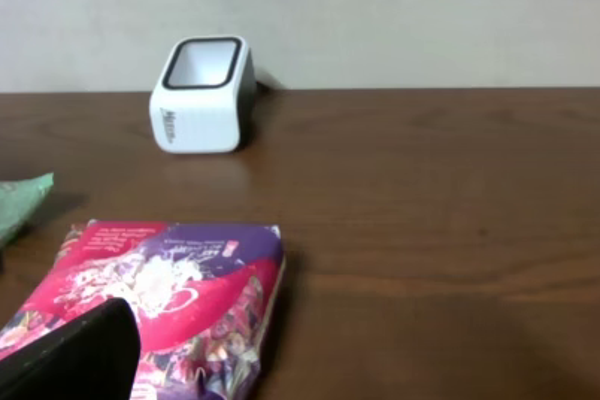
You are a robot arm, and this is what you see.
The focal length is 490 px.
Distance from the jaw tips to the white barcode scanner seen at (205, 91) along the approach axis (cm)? About 38.2 cm.
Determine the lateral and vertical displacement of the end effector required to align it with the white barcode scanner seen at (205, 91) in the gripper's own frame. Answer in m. Go 0.165 m left and 0.064 m down.
